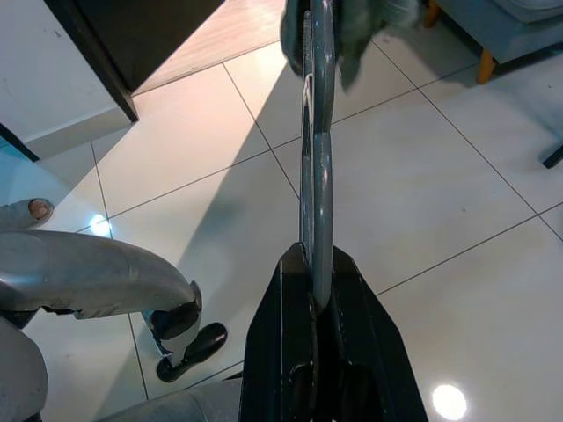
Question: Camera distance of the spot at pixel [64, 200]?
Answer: 107.5 centimeters

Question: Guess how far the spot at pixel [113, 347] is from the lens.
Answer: 86.6 centimeters

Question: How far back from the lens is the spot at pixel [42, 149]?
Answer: 114.3 centimeters

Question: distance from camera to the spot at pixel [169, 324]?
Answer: 60.1 centimeters

